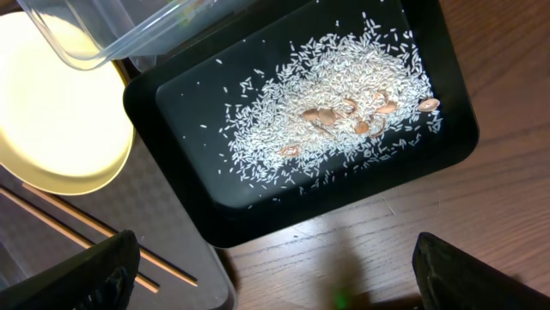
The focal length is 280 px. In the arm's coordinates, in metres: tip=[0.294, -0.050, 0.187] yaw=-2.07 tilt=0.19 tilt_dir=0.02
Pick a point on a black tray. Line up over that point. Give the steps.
Black tray: pixel (168, 113)
Spot straight below the gripper: (291, 138)
Gap right in the image ≈ -0.128 m
Gap up in the image ≈ 0.021 m
Image right, in the arm's axes = (cos(yaw), sin(yaw)) = (cos(-2.07), sin(-2.07)) = (-0.479, -0.878)
Image up, in the arm's axes = (-sin(yaw), cos(yaw)) = (0.878, -0.479)
Move = gap right × image right + gap up × image up = -0.128 × (-0.479, -0.878) + 0.021 × (0.878, -0.479) = (0.080, 0.102) m
Target = tip + move = (0.294, -0.050) + (0.080, 0.102) = (0.374, 0.052) m
Distance to move = √(0.080² + 0.102²) = 0.130 m
Lined up to begin with (within 0.02 m)? 0.130 ≥ 0.02, so no
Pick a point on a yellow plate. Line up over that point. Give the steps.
Yellow plate: pixel (67, 128)
Spot straight below the gripper: (291, 138)
Gap right in the image ≈ -0.248 m
Gap up in the image ≈ 0.003 m
Image right, in the arm's axes = (cos(yaw), sin(yaw)) = (cos(-2.07), sin(-2.07)) = (-0.479, -0.878)
Image up, in the arm's axes = (-sin(yaw), cos(yaw)) = (0.878, -0.479)
Move = gap right × image right + gap up × image up = -0.248 × (-0.479, -0.878) + 0.003 × (0.878, -0.479) = (0.121, 0.216) m
Target = tip + move = (0.294, -0.050) + (0.121, 0.216) = (0.415, 0.166) m
Distance to move = √(0.121² + 0.216²) = 0.248 m
Lined up to begin with (within 0.02 m)? 0.248 ≥ 0.02, so no
